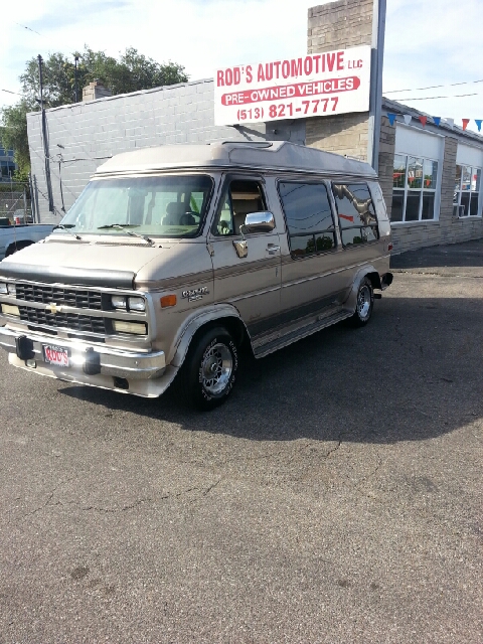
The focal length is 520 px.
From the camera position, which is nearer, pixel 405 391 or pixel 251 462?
pixel 251 462

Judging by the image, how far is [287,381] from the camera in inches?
223

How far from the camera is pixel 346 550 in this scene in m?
2.95

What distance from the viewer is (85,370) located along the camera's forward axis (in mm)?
4316

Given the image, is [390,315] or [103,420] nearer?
[103,420]

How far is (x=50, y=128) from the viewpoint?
19.4m

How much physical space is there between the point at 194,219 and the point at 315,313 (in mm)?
2511

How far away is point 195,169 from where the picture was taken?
4.90 meters

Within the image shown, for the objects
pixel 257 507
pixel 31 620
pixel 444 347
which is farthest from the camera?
pixel 444 347

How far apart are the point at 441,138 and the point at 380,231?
1211 centimetres

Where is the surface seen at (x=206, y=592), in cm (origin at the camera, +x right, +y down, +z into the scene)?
(-18, 137, 265)

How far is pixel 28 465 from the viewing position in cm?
394

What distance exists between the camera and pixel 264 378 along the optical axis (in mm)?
5738

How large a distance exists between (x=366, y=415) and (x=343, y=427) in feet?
1.18

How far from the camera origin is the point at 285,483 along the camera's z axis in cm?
365

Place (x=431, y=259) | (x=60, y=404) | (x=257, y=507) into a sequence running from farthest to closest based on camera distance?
(x=431, y=259) → (x=60, y=404) → (x=257, y=507)

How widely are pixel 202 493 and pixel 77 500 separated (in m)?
0.83

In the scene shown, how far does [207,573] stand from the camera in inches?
110

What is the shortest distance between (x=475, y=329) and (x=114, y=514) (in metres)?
6.43

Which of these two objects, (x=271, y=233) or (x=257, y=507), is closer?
(x=257, y=507)

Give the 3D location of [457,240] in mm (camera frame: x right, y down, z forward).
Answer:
(8820, -3310, 21312)

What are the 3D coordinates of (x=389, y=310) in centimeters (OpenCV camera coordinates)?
(265, -21, 931)

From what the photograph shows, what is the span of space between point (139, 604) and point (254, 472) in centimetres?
140
